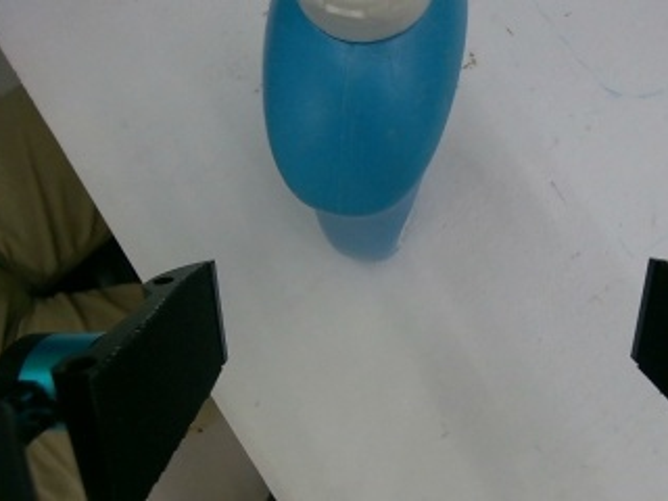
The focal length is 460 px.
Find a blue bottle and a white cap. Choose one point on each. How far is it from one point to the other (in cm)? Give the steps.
Blue bottle: at (362, 57), depth ≈ 10.1 cm
White cap: at (351, 26), depth ≈ 9.7 cm
Difference across the image ≈ 0.5 cm
Depth difference = 10.1 − 9.7 = 0.4 cm
Distance = √(difference across the image² + depth difference²) = √(0.5² + 0.4²) = 0.6 cm
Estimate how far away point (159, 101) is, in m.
0.284
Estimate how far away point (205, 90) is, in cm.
28.4
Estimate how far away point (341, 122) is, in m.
0.108
